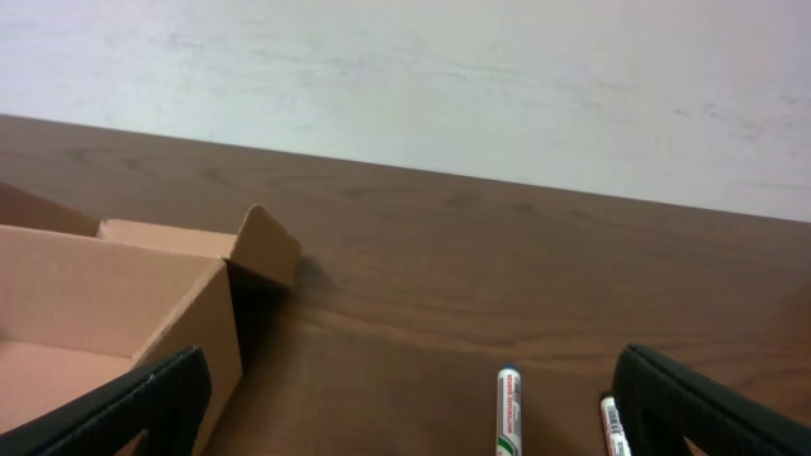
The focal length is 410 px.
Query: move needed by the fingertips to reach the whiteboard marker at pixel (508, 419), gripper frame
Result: 7 centimetres right, 15 centimetres down and 11 centimetres forward
